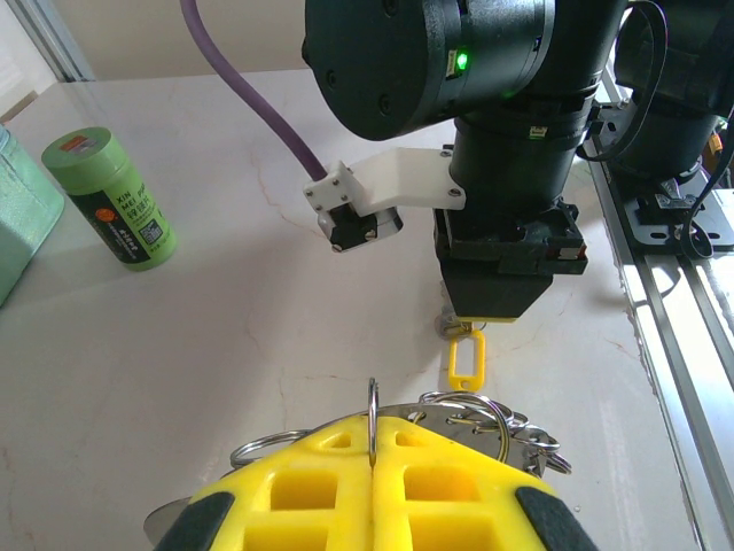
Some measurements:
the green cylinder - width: 49 millimeters
